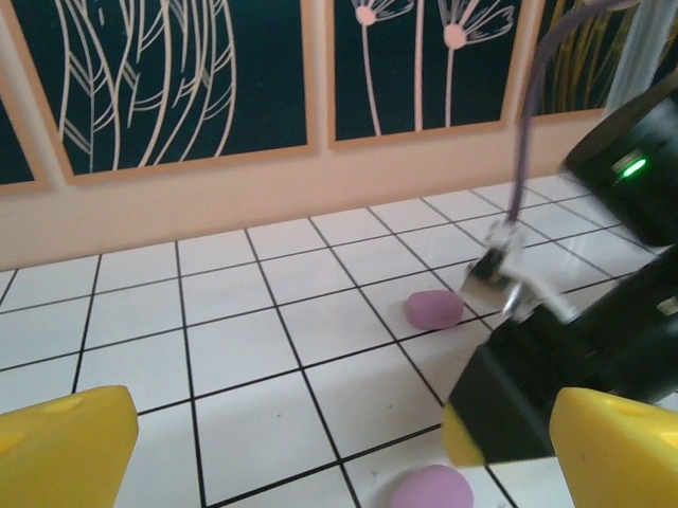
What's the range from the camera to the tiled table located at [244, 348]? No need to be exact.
0.42 metres
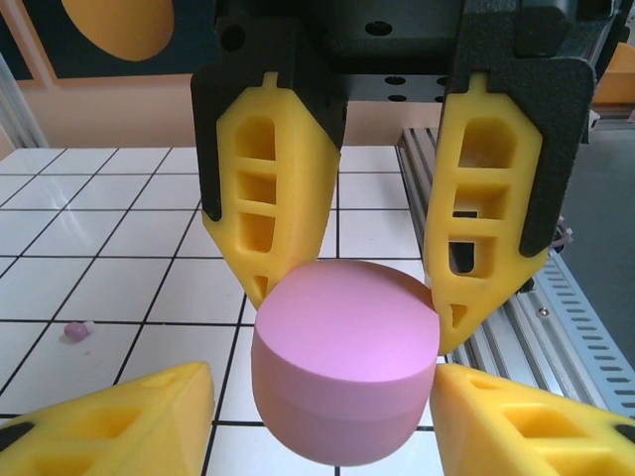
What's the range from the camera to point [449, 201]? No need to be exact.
0.09 metres
